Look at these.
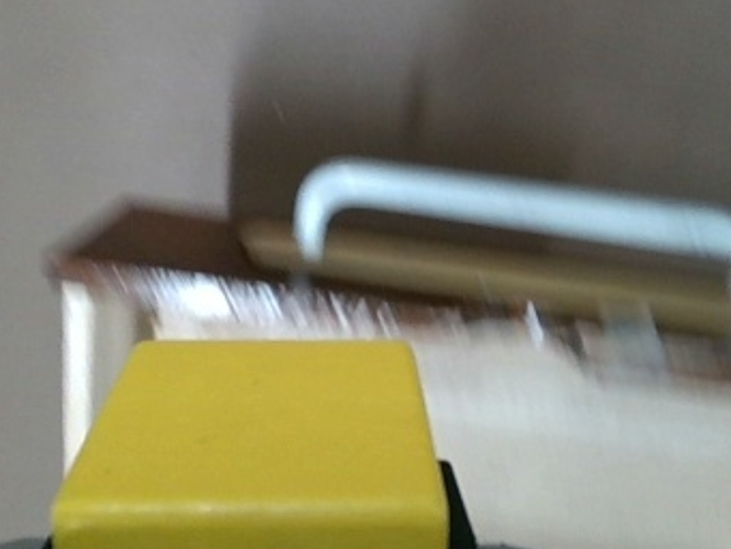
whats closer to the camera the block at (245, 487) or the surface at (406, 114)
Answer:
The block at (245, 487)
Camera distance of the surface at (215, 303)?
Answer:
276 mm
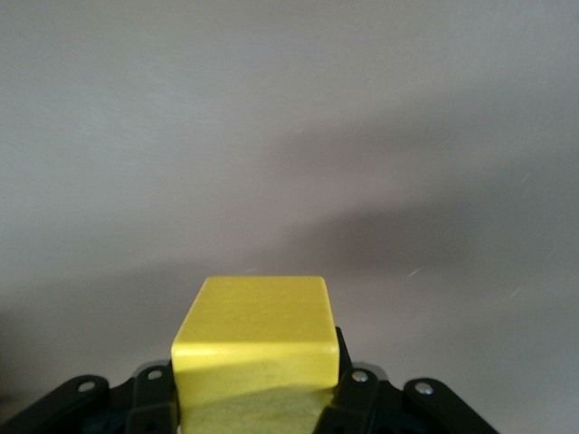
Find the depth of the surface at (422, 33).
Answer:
237 mm
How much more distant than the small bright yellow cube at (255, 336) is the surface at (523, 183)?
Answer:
156 mm
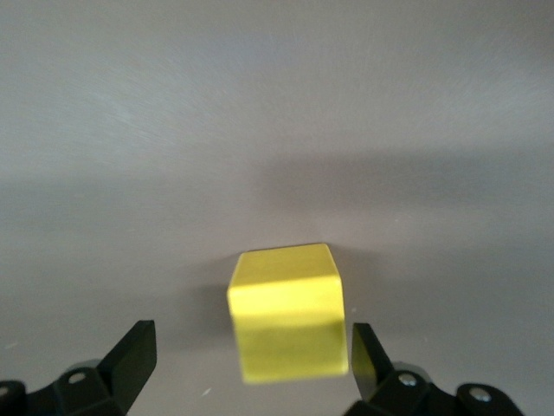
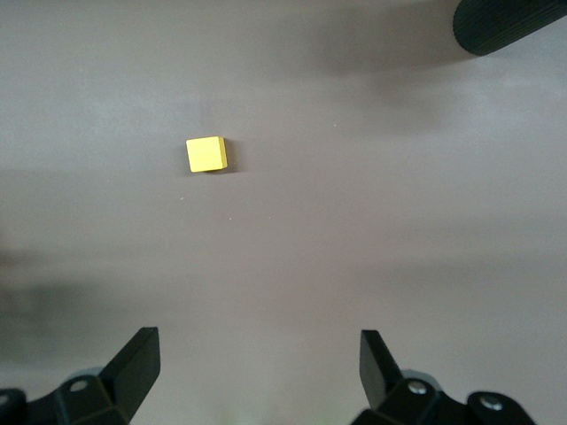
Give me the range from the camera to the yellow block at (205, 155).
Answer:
527 mm
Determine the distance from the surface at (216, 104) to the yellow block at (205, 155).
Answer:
95 mm
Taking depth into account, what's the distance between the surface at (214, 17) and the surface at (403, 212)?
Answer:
439 mm
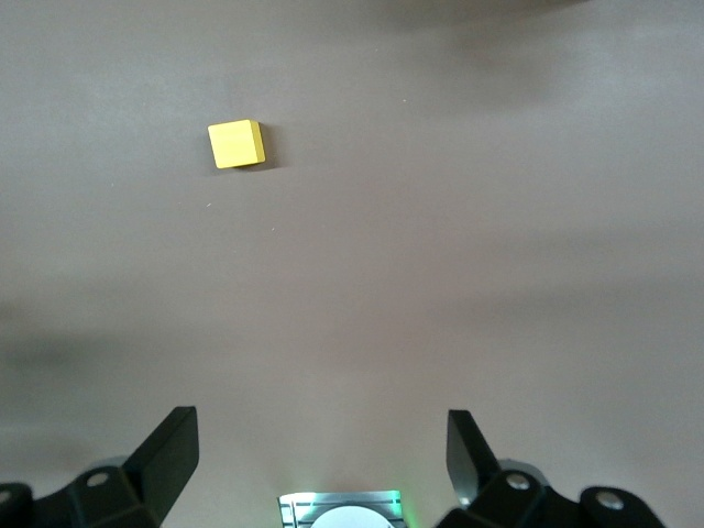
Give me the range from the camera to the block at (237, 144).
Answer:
497 mm
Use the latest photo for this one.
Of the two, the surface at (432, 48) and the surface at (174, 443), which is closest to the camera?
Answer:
The surface at (174, 443)
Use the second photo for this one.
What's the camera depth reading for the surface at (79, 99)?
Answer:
252 mm
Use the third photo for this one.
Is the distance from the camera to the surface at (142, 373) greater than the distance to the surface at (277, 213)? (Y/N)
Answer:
N
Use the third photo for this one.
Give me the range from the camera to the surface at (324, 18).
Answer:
168 mm
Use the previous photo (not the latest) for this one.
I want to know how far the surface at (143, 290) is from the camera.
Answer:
622 mm
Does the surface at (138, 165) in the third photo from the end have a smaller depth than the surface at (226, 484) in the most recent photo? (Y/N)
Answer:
Y
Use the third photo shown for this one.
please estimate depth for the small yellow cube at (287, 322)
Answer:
150 mm
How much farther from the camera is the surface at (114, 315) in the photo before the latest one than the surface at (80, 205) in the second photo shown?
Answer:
360 mm
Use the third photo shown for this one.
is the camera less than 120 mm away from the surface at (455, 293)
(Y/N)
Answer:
N
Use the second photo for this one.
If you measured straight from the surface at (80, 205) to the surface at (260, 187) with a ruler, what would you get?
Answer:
143 mm
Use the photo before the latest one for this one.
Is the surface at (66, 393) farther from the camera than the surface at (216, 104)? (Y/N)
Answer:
N
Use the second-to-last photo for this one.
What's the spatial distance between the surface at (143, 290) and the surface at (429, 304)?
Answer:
515 mm
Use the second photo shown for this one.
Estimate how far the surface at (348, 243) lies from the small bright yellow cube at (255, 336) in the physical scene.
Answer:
181 mm
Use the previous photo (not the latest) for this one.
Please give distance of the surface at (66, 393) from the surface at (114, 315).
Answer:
605 mm
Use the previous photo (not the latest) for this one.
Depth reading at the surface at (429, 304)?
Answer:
608 mm
